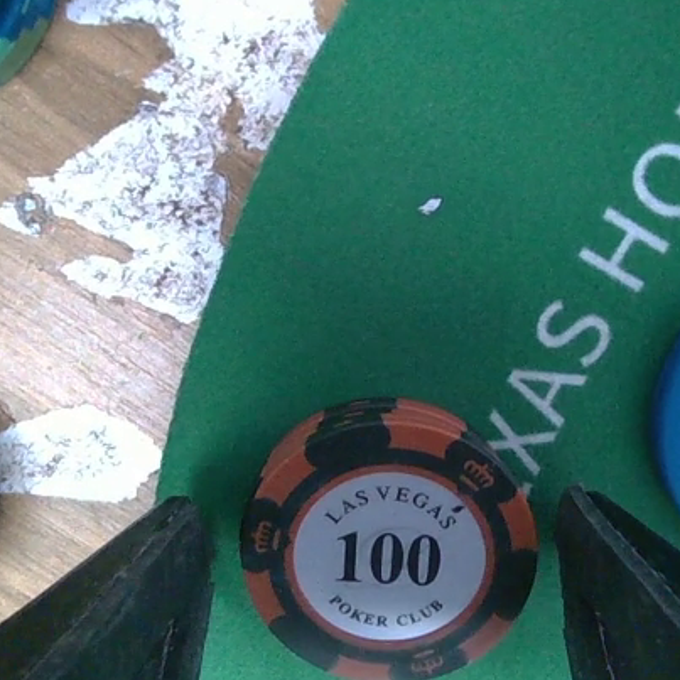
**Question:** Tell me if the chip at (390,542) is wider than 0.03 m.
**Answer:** yep

